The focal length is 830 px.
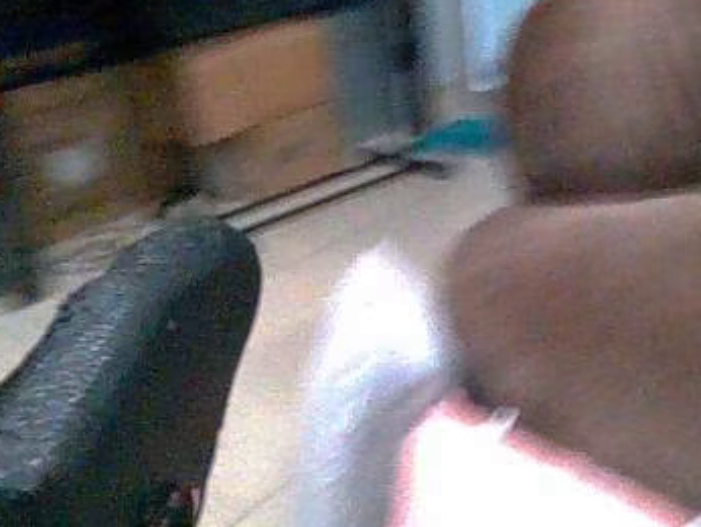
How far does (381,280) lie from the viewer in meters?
0.862

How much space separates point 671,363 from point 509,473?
14.9 centimetres

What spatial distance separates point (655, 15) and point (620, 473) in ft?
1.915

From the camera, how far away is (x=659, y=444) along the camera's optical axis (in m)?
0.579

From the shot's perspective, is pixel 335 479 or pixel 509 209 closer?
pixel 335 479

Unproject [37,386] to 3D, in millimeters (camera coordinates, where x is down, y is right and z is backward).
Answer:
(9, -24, -68)

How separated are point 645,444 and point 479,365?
196mm

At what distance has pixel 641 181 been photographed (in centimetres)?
97.1

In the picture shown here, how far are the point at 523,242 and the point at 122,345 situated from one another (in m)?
0.802

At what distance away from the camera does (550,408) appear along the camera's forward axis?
664 millimetres

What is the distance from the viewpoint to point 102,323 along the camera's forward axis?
7.4cm

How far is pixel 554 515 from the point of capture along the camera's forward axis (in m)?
0.582

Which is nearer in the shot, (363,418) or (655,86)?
(363,418)

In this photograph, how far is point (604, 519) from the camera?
0.562m

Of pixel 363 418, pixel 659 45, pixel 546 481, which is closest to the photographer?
pixel 546 481

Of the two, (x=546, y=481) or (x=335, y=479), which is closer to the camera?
(x=546, y=481)

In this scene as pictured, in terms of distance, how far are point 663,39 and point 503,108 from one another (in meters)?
0.207

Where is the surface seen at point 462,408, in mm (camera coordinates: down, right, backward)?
(130, 103, -751)

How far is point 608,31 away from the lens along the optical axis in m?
0.930

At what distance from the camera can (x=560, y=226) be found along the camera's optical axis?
0.864m

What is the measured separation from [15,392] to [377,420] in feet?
2.241

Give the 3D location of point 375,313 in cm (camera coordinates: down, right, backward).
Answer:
(4.7, 2.7, -80.7)

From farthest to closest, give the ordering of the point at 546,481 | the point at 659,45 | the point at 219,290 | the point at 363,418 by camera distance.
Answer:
the point at 659,45 > the point at 363,418 > the point at 546,481 > the point at 219,290
